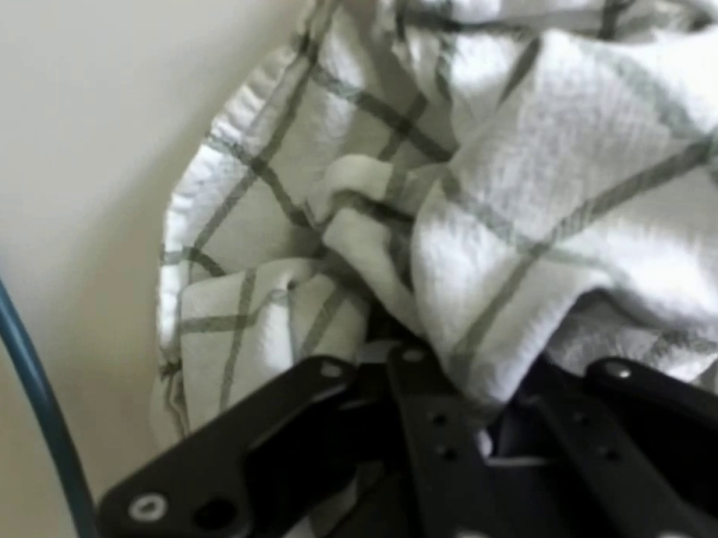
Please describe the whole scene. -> A black gripper reaches in from the bottom of the view and is up against a crumpled white cloth with a dark green-grey check pattern. The cloth lies in folds against a plain, pale surface. A dark blue-green cable curves along the left side.
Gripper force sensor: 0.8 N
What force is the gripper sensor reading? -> 0.8 N
Estimate depth: the checked cloth at (x=601, y=188). -> approx. 4.8 in
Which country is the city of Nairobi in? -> Kenya
ok so point (x=426, y=342) and point (x=260, y=103), which one is further away from the camera in this shot -> point (x=260, y=103)
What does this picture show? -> It shows a black robot gripper at a crumpled white checked cloth, with a pale surface and a dark cable to the left.
